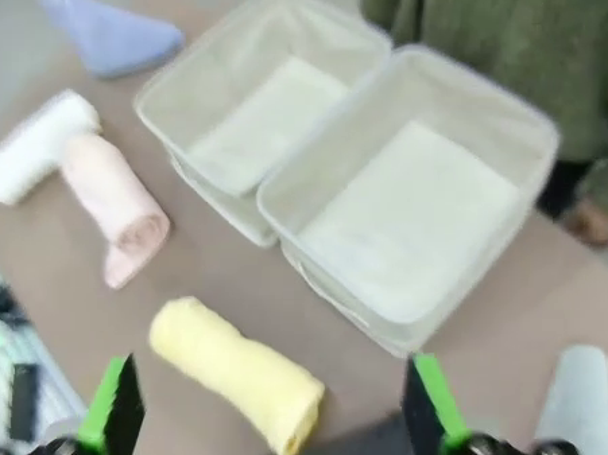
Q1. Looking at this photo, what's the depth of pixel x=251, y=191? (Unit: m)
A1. 0.525m or so.

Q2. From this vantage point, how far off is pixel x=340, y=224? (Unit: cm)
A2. Maybe 63.4cm.

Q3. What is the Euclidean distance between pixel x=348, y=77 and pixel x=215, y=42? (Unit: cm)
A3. Roughly 19.8cm in a straight line.

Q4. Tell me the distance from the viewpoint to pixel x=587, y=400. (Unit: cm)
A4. It's about 43.7cm away.

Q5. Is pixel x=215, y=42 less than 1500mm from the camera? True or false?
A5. True.

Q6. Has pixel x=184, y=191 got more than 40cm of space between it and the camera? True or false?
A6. True.

